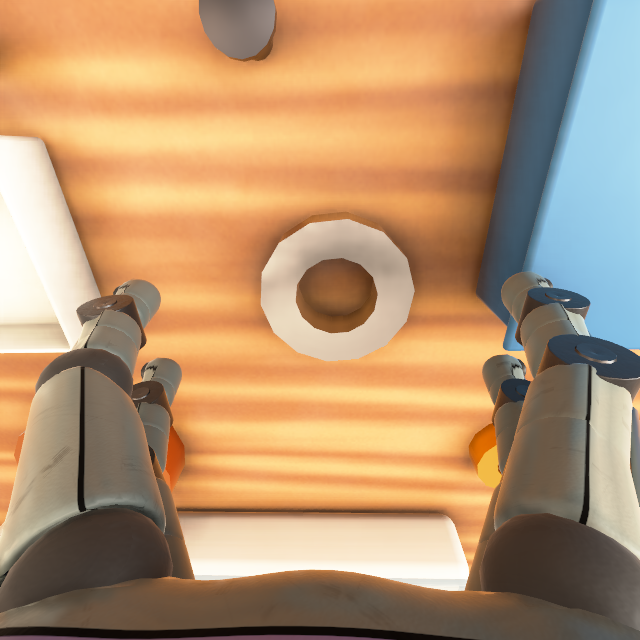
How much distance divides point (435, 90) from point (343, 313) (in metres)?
0.125

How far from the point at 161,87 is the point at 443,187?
149 mm

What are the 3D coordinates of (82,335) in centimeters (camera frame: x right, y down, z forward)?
(-6.7, 0.4, 9.2)

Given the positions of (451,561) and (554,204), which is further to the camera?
(451,561)

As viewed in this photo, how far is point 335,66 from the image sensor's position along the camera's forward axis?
152 millimetres

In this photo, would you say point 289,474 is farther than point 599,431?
Yes

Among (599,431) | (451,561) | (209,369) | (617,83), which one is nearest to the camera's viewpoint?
(599,431)

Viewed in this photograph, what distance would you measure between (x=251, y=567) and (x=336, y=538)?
7.2 cm

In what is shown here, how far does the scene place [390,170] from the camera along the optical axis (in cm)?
17.2

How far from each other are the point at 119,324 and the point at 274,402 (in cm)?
16.6

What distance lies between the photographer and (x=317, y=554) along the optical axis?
0.881ft

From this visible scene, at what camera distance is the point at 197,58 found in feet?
0.500

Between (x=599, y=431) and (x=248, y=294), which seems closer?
(x=599, y=431)

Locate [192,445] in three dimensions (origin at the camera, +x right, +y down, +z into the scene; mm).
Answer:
(-106, 104, 271)

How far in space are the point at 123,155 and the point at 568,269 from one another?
220 millimetres

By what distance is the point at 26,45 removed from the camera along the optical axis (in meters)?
0.152

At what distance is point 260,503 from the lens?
0.304 metres

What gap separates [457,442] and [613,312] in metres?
0.155

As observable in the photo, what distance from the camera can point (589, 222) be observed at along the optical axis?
0.128m

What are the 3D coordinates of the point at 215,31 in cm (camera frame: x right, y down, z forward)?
(-3.8, -10.6, 12.0)

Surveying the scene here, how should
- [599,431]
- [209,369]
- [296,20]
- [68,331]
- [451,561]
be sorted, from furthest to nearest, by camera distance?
[451,561], [209,369], [68,331], [296,20], [599,431]

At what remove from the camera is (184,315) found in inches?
8.47

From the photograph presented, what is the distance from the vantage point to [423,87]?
0.155 meters
